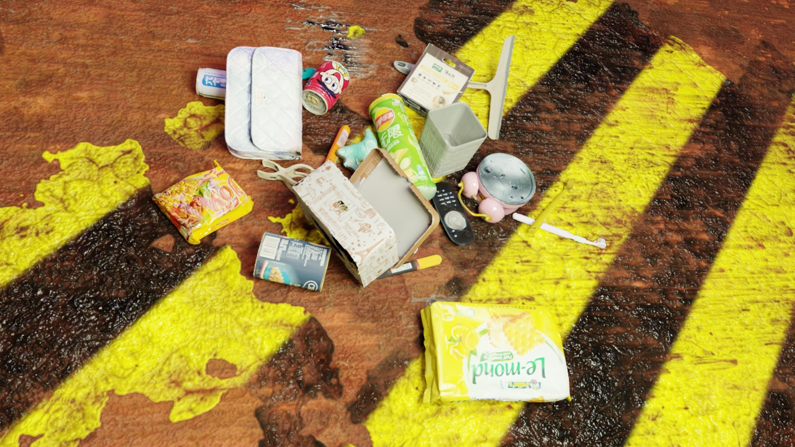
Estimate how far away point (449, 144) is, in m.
1.036
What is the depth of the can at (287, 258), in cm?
90.9
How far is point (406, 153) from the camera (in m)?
1.037
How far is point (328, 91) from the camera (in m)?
1.074
